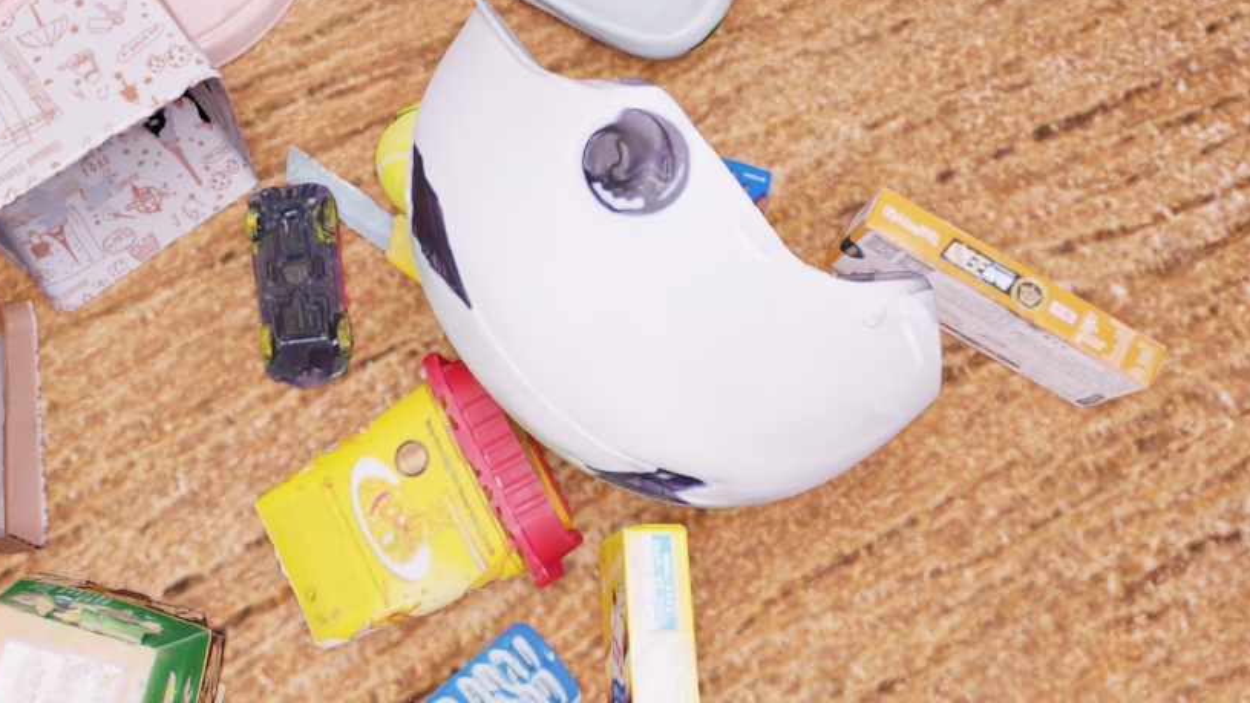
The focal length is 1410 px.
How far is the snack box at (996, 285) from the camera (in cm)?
71.4
